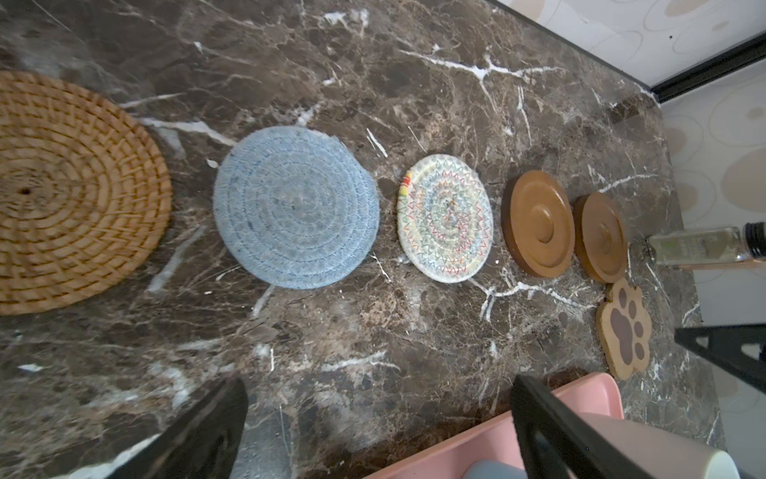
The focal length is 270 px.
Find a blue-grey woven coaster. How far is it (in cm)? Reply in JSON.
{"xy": [296, 210], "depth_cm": 17.7}
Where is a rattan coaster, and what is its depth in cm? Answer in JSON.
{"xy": [83, 172], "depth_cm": 13.5}
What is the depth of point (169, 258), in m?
0.149
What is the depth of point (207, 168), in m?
0.163
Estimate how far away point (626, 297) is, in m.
0.356
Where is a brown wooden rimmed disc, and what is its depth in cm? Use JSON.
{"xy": [536, 213], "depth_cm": 29.1}
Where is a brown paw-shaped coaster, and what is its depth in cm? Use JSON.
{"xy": [623, 321], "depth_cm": 34.5}
